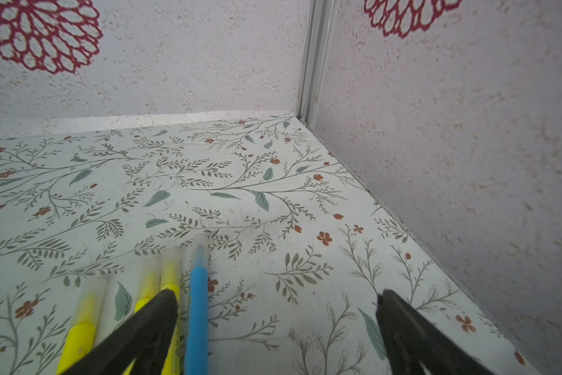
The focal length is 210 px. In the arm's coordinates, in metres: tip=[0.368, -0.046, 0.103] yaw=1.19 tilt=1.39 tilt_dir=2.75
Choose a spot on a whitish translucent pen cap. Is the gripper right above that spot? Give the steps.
Whitish translucent pen cap: at (87, 310)
Where the gripper would land: (273, 369)
Error right in the image ≈ -0.144 m
Error up in the image ≈ 0.026 m
Image right, in the arm's axes = (cos(yaw), sin(yaw)) = (cos(1.19), sin(1.19)) = (0.372, 0.928)
Image up, in the arm's axes = (-sin(yaw), cos(yaw)) = (-0.928, 0.372)
Move = error right · image right + error up · image up = -0.144 · (0.372, 0.928) + 0.026 · (-0.928, 0.372) = (-0.078, -0.124) m
Target = tip + move = (0.368, -0.046) + (-0.078, -0.124) = (0.290, -0.170) m
Distance to move = √((-0.078)² + (-0.124)²) = 0.146 m
Lined up (within 0.02 m)? 0.146 ≥ 0.02, so no
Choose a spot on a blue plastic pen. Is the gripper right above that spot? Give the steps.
Blue plastic pen: at (196, 354)
Where the gripper would land: (273, 369)
Error right in the image ≈ -0.054 m
Error up in the image ≈ 0.002 m
Image right, in the arm's axes = (cos(yaw), sin(yaw)) = (cos(1.19), sin(1.19)) = (0.372, 0.928)
Image up, in the arm's axes = (-sin(yaw), cos(yaw)) = (-0.928, 0.372)
Move = error right · image right + error up · image up = -0.054 · (0.372, 0.928) + 0.002 · (-0.928, 0.372) = (-0.022, -0.049) m
Target = tip + move = (0.368, -0.046) + (-0.022, -0.049) = (0.346, -0.095) m
Distance to move = √((-0.022)² + (-0.049)²) = 0.054 m
Lined up (within 0.02 m)? 0.054 ≥ 0.02, so no
